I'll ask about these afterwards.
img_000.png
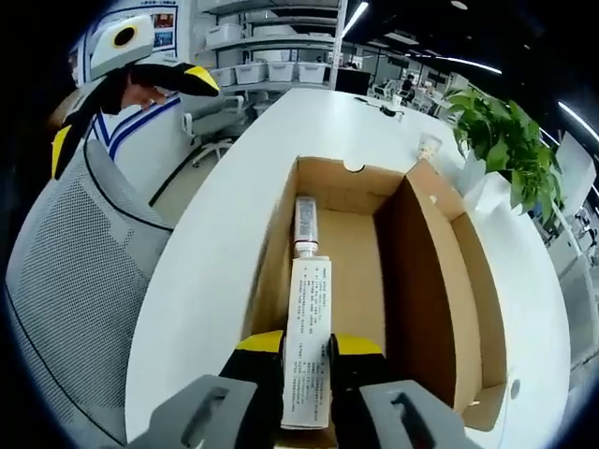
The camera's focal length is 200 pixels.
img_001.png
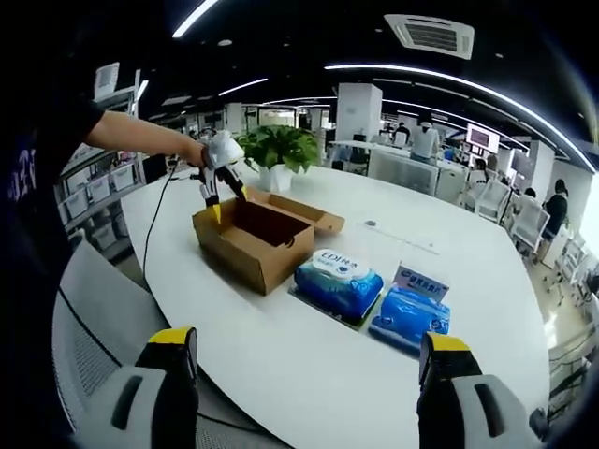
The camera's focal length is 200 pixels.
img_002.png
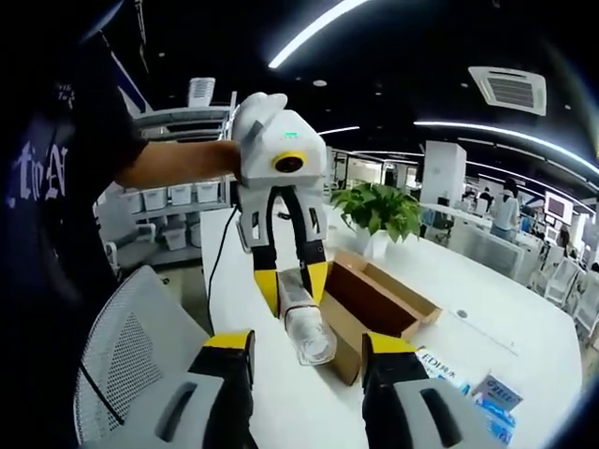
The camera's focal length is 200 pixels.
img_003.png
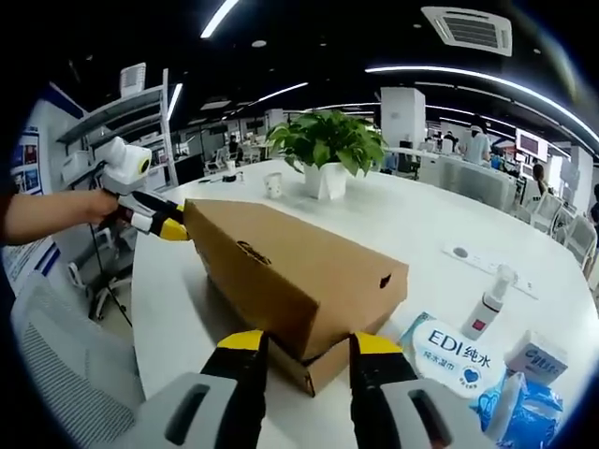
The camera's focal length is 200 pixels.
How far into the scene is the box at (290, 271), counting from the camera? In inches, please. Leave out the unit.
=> 4.3
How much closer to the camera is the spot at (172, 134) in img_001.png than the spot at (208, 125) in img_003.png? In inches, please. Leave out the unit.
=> 193.0
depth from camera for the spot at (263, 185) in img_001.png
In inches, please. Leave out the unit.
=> 33.9
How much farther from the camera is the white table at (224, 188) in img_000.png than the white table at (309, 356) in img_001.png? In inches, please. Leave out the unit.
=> 2.4
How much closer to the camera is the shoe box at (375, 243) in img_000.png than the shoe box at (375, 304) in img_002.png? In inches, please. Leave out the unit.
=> 5.4
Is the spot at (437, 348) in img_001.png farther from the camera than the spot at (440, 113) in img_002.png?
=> No
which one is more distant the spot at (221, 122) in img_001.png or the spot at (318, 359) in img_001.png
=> spot at (221, 122) in img_001.png
